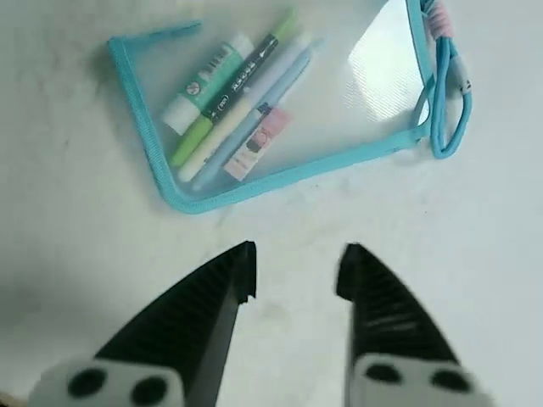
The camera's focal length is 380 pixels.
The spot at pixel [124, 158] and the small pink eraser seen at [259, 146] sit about 4 inches from each other.
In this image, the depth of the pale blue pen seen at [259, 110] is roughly 11 inches.
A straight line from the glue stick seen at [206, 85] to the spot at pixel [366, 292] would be 8 inches long.
